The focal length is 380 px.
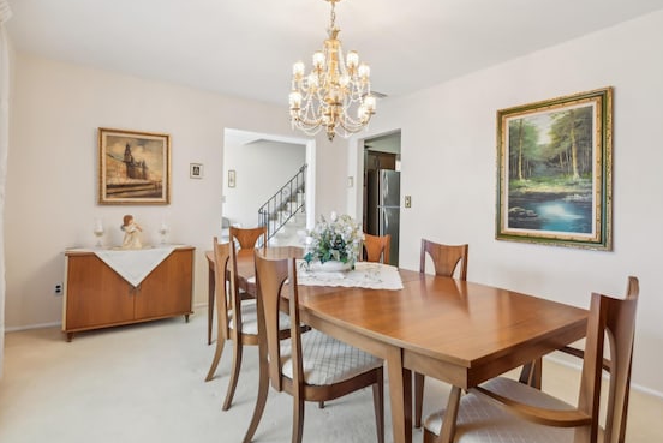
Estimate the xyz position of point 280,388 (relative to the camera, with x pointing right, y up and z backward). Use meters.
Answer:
(-0.23, -0.76, -1.74)

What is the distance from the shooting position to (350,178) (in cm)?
518

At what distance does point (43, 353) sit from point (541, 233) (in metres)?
4.00

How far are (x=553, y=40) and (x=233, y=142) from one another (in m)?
6.40

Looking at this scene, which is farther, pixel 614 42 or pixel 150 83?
pixel 150 83

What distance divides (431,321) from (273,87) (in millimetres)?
3245

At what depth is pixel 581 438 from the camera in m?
1.06

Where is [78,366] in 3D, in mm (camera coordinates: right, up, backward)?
(-1800, -1033, -2718)

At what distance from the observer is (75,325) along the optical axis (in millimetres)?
3183

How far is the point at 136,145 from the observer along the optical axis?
149 inches

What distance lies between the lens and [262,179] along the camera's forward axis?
8182mm

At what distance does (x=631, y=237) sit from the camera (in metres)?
2.53

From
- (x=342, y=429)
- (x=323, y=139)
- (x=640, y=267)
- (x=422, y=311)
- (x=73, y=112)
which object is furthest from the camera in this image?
(x=323, y=139)

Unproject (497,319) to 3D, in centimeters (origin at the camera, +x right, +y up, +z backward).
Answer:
(67, -39, -151)

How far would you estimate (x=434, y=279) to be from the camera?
2.33 m

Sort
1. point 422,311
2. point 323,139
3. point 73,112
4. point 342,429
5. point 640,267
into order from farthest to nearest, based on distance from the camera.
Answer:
point 323,139
point 73,112
point 640,267
point 342,429
point 422,311

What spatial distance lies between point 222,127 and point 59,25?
1.80m

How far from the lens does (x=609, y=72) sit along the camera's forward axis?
2.60 metres

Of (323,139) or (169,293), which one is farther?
(323,139)

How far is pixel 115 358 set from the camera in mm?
2871

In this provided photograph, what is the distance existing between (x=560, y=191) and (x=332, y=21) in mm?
2114

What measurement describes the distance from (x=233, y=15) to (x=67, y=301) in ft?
8.70

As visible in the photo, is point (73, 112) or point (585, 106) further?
point (73, 112)
